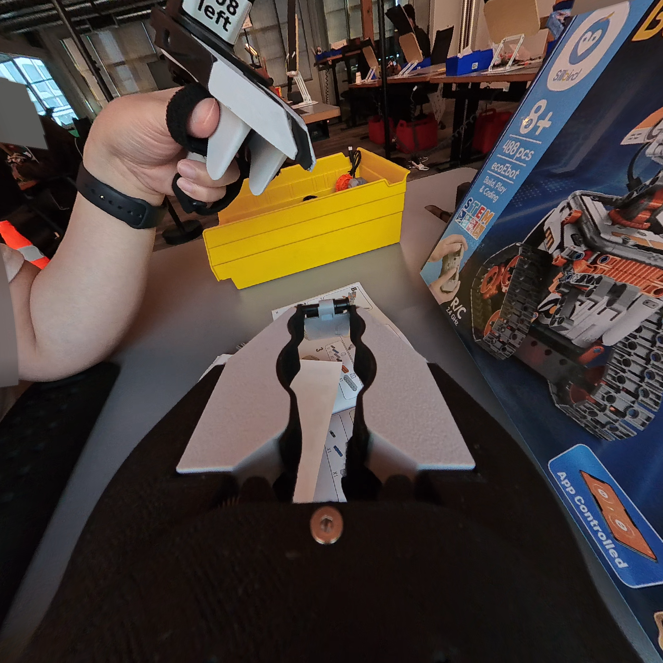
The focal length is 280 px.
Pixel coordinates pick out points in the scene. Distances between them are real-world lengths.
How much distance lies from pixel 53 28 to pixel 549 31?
7709 millimetres

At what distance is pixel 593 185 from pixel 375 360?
6.99 inches

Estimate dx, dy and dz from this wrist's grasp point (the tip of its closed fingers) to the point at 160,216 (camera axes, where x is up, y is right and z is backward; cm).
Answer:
(9.9, -16.6, -11.8)

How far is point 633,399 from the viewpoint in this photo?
0.416 feet

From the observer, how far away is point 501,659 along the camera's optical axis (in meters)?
0.037

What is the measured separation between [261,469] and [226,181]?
233 mm

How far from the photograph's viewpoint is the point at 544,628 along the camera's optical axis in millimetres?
39

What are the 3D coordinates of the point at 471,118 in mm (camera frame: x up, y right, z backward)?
(1527, 1007, -1995)

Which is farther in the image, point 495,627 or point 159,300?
point 159,300

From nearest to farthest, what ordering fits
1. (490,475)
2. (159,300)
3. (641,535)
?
1. (490,475)
2. (641,535)
3. (159,300)

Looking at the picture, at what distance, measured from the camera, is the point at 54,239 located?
7.191 feet

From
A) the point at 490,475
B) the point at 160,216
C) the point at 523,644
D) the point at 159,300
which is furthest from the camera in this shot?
the point at 159,300

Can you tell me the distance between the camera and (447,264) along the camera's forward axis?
0.276 metres

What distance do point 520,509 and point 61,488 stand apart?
13.29 inches

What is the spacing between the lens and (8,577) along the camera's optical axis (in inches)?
7.43

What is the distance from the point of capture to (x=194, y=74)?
156 mm

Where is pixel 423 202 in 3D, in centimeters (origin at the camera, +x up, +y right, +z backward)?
(25.2, 18.0, -54.1)

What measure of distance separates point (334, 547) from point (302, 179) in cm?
57.7

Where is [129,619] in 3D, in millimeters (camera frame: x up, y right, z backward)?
(-42, -29, -40)

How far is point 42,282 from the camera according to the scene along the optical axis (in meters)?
0.271

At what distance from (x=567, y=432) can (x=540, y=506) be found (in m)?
0.128

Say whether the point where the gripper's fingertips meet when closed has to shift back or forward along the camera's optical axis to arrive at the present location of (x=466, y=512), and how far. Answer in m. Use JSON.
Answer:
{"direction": "back", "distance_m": 0.098}

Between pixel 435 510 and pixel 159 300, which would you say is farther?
pixel 159 300

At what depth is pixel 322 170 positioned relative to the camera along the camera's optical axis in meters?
0.521

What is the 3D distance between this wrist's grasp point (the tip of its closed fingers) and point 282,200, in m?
0.462

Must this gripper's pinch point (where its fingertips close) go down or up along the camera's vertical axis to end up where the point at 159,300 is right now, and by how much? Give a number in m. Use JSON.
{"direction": "up", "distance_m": 0.038}

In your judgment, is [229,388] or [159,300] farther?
[159,300]
